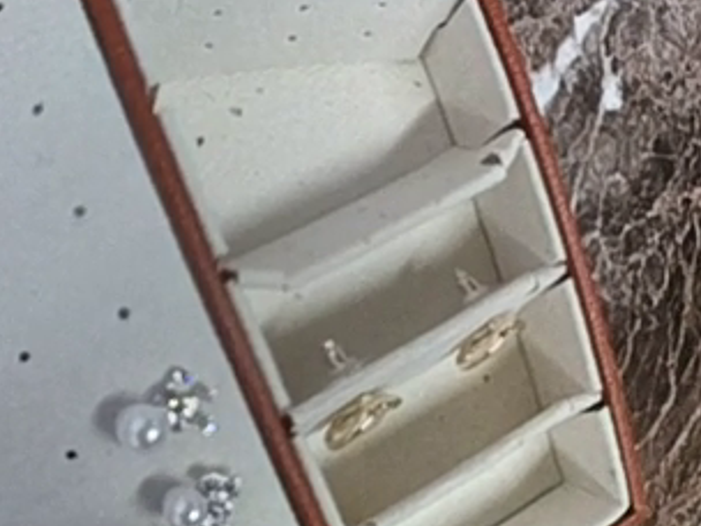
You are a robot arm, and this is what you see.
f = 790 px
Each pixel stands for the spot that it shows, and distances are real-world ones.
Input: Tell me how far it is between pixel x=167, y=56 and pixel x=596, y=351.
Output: 8.6 centimeters.
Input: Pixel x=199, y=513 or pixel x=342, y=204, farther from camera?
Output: Pixel x=342, y=204.
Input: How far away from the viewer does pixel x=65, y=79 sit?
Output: 9.5 centimeters.
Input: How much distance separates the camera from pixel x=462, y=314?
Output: 12.4 centimeters.
